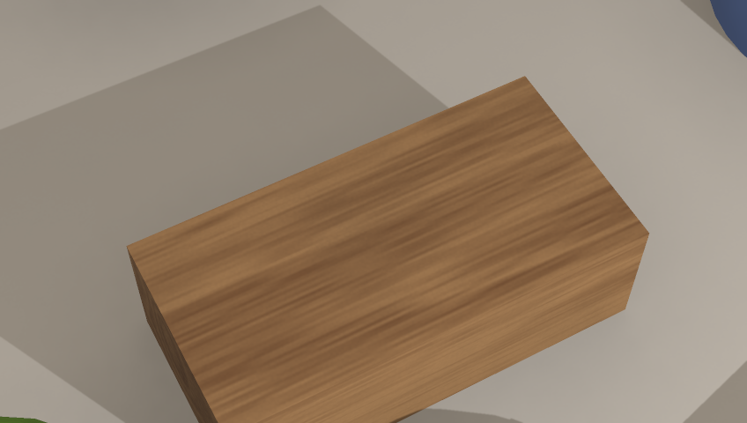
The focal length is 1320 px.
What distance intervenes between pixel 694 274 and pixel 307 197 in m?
0.100

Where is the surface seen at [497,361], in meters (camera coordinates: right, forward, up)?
(0.029, 0.305, -0.035)

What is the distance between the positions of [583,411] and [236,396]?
8.4cm

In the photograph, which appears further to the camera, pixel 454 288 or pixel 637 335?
pixel 637 335

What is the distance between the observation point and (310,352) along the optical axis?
27.5cm

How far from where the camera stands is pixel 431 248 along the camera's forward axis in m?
0.290

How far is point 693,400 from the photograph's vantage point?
0.306m

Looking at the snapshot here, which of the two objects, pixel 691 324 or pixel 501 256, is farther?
pixel 691 324

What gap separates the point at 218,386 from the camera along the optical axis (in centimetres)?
27.0

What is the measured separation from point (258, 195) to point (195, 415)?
5.3cm

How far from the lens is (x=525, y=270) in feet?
0.940

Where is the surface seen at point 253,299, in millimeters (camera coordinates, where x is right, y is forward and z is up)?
(-26, 282, -19)

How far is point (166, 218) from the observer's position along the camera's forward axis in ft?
1.097

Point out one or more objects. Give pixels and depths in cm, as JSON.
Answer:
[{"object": "block", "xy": [392, 270], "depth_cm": 28.6}]

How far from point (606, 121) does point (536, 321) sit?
0.254ft

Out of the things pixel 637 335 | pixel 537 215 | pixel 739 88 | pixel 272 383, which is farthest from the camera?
pixel 739 88

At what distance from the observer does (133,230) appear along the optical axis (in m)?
0.332

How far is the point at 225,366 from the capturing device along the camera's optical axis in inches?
10.75
